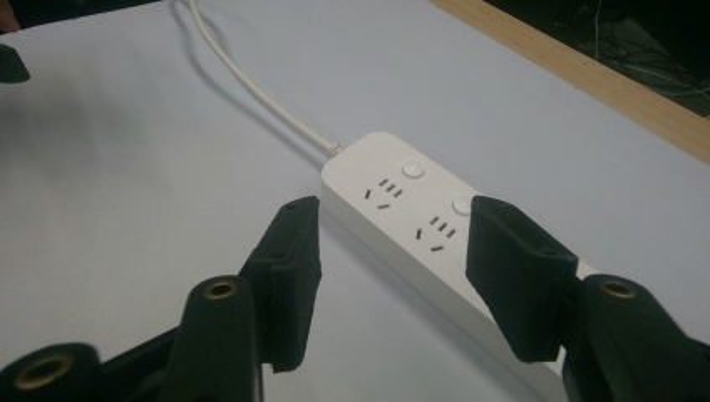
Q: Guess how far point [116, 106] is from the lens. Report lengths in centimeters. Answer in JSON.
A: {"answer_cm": 32.0}
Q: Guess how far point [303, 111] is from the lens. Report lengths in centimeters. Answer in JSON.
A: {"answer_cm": 32.6}
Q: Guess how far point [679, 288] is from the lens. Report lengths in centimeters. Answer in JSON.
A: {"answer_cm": 23.4}
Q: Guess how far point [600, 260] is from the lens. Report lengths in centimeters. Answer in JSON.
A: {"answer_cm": 24.4}
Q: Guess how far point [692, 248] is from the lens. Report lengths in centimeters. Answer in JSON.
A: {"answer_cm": 25.3}
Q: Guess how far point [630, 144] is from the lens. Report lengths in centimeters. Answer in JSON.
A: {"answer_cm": 31.6}
